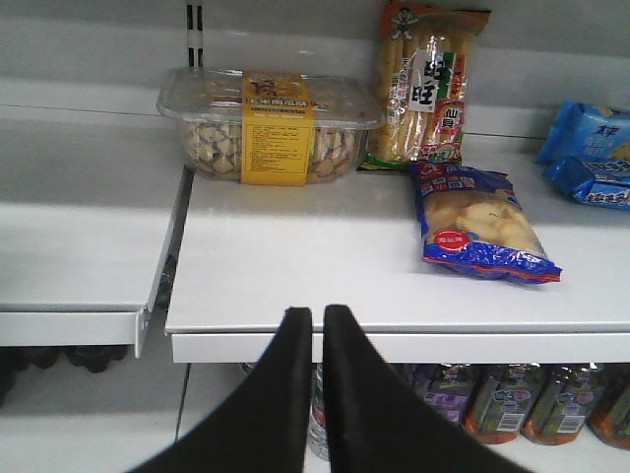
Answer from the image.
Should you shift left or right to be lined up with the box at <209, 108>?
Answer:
left
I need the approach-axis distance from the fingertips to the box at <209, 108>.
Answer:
40.9 cm
